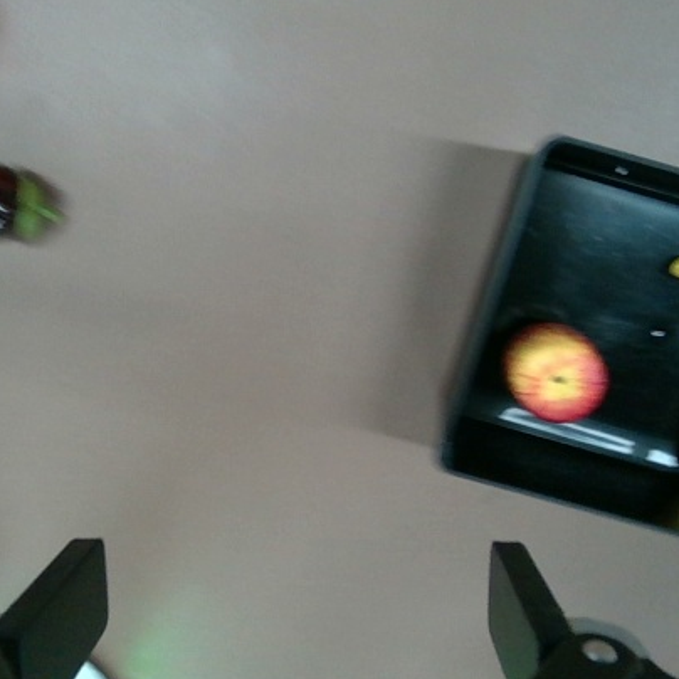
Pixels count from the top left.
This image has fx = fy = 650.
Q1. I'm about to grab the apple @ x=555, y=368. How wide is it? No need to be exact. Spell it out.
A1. Eight centimetres.

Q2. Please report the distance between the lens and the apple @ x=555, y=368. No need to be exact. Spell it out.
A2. Forty-seven centimetres.

